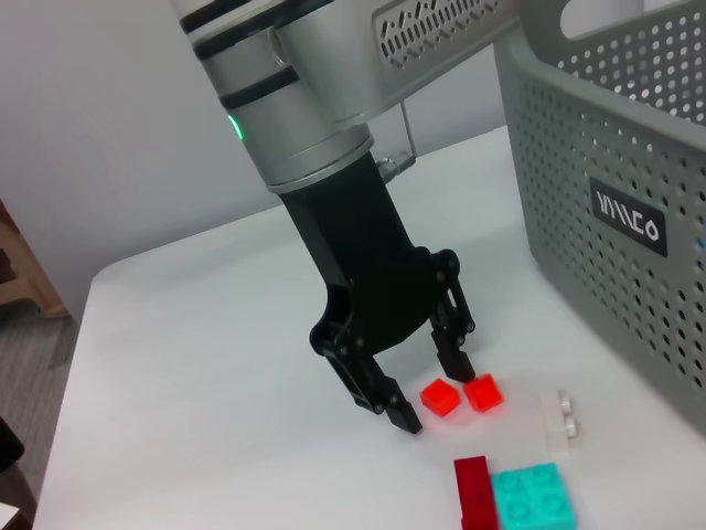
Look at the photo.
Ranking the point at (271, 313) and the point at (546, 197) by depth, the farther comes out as the point at (271, 313).
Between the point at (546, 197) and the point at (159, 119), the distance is 40 cm.
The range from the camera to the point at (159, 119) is 64 cm.
